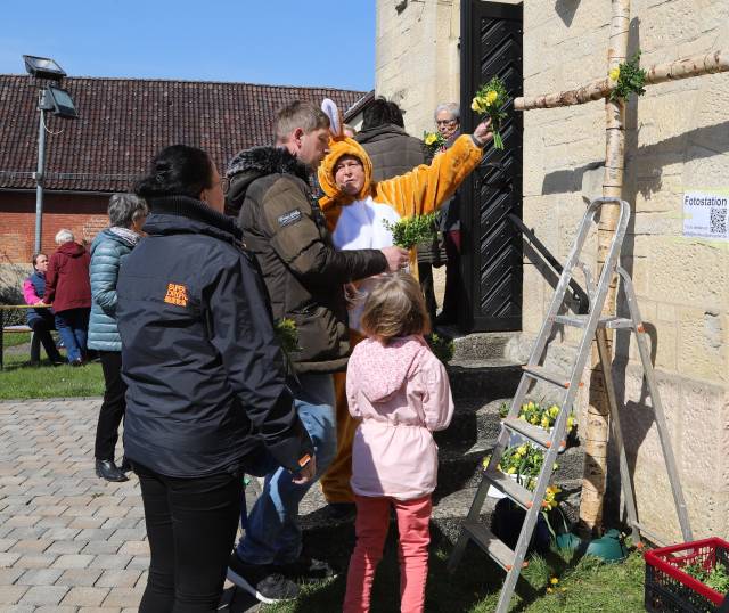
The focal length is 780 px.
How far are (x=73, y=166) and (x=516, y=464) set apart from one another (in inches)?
1090

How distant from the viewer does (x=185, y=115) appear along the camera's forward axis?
104ft

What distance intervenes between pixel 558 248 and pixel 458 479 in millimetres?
1592

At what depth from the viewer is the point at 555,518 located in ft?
14.4

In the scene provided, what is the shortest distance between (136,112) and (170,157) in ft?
101

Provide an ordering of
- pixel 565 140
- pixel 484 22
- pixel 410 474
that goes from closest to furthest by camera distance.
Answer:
pixel 410 474
pixel 565 140
pixel 484 22

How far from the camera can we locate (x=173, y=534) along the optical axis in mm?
2650

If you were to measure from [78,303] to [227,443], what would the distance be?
8.59m

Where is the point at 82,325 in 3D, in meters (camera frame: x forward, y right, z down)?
(10.97, -3.95, 0.26)

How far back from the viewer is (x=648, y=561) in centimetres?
340

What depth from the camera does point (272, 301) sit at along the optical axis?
11.8 feet

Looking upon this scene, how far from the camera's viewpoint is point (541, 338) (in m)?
3.88

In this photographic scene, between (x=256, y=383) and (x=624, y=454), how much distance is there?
245cm

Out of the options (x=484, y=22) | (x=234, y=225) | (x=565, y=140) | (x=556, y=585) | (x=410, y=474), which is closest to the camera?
(x=234, y=225)

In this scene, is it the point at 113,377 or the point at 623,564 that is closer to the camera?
the point at 623,564

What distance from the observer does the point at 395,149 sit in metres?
5.24

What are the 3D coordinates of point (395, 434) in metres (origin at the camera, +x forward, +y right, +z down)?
(3.23, 0.13, 0.53)

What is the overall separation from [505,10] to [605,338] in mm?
2991

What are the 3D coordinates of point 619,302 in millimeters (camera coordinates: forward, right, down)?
(4461, 1452, -23)

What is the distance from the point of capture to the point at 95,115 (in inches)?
1220

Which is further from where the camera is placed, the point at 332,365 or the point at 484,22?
the point at 484,22

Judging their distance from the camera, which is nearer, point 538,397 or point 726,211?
point 726,211

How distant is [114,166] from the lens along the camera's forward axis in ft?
95.8
